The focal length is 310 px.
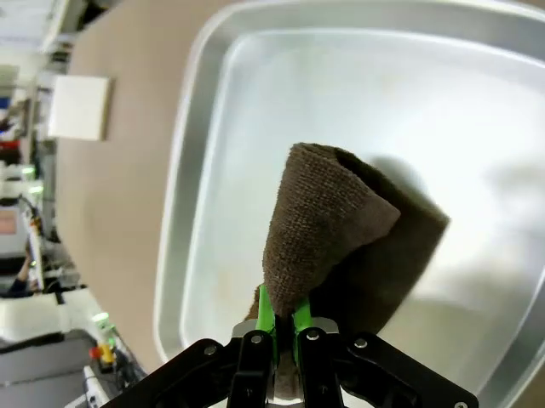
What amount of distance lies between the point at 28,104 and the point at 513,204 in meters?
2.299

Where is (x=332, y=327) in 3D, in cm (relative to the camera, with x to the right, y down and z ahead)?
(2.3, 4.6, 11.5)

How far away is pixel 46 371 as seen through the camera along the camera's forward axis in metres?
2.580

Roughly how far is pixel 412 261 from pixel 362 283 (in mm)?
34

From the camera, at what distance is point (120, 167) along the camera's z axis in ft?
1.349

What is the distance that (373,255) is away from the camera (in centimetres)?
17.3

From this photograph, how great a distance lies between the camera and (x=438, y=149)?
0.488 feet

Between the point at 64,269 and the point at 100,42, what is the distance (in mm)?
2074

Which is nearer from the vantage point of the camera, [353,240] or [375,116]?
[353,240]

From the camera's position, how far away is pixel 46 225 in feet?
5.720

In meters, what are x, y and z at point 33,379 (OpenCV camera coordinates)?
(-2.721, 1.934, 2.377)

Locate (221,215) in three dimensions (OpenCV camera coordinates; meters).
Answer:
(-0.043, 0.005, 0.262)

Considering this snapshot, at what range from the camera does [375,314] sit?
174 millimetres

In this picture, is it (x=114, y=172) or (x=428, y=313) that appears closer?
(x=428, y=313)

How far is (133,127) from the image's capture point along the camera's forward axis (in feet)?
1.245

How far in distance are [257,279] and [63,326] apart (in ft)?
2.457

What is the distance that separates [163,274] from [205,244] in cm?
5.5

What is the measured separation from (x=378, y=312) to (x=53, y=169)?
219.1cm

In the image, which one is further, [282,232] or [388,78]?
[388,78]

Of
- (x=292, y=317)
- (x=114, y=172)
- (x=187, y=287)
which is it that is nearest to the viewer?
(x=292, y=317)

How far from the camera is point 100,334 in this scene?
0.756 m

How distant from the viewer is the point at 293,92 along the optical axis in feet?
0.682

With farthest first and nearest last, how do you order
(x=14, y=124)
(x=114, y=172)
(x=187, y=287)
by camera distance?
(x=14, y=124) → (x=114, y=172) → (x=187, y=287)
